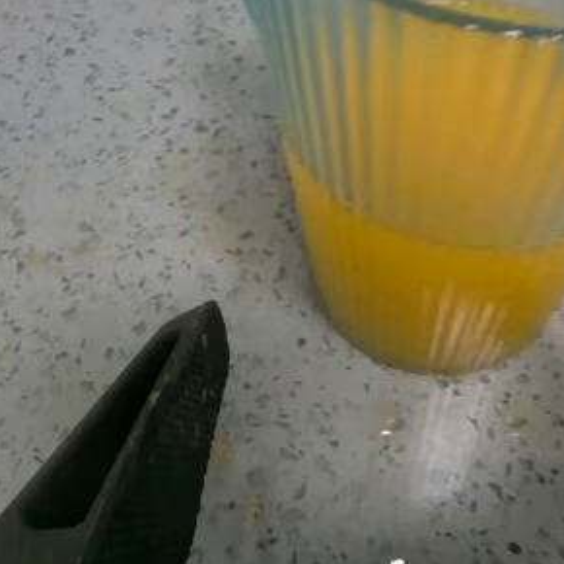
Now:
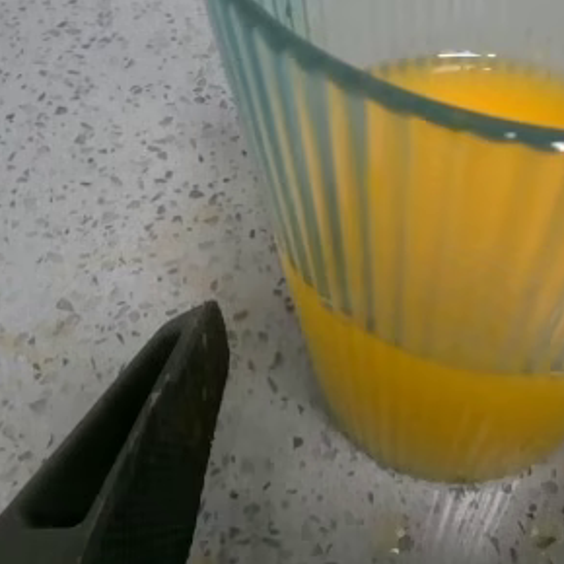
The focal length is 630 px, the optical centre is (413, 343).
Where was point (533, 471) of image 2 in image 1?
[508, 365]
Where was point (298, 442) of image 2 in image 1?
[301, 342]
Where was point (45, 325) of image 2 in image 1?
[70, 245]
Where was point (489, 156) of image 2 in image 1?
[458, 43]
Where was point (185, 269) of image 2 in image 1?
[194, 195]
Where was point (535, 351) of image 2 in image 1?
[502, 223]
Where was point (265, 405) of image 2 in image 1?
[271, 311]
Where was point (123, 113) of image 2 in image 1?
[128, 54]
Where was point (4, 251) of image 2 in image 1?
[27, 180]
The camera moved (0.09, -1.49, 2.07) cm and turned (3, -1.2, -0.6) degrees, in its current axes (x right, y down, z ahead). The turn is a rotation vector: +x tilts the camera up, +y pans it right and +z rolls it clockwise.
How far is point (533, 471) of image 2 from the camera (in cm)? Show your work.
In image 1: (508, 365)
Lens distortion: small
Without the rotation = (508, 365) rotated by (-3, 1.2, 0.6) degrees = (521, 399)
Disparity in y = 399 - 471 = -72 px
Pixels from centre = 399 - 343 = 56 px
Depth = (focal length * move down - pixels from centre * move ahead) / disparity = (630 * (-1.49) - 56 * 2.07) / (-72) = (-938.7 - 115.92) / (-72) = -1054.62 / (-72) = 14.6 cm
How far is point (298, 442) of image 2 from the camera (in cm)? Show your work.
In image 1: (301, 342)
Lens distortion: small
Without the rotation = (301, 342) rotated by (-3, 1.2, 0.6) degrees = (314, 374)
Disparity in y = 374 - 442 = -68 px
Pixels from centre = 374 - 343 = 31 px
Depth = (focal length * move down - pixels from centre * move ahead) / disparity = (630 * (-1.49) - 31 * 2.07) / (-68) = (-938.7 - 64.17) / (-68) = -1002.87 / (-68) = 14.7 cm
